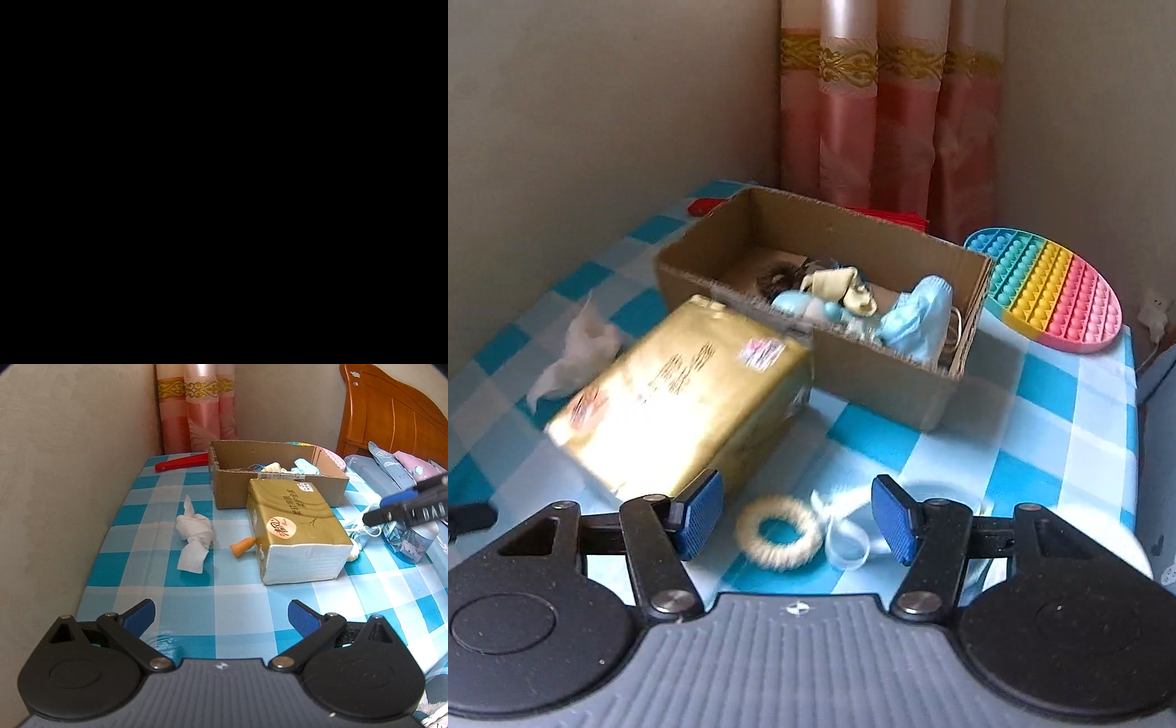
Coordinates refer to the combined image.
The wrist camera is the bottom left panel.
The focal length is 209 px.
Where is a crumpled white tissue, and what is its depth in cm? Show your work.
Pixel: (194, 537)
Edges: (180, 535), (214, 533)
Apparent span = √((214 - 180)² + (535 - 533)²) = 34 px
Real span ≈ 4.2 cm
Distance from the camera = focal length · real span / apparent span = 209 · 4.2 / 34 = 25.8 cm
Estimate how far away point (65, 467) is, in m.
0.173
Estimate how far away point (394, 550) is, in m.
0.254
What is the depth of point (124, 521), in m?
0.304
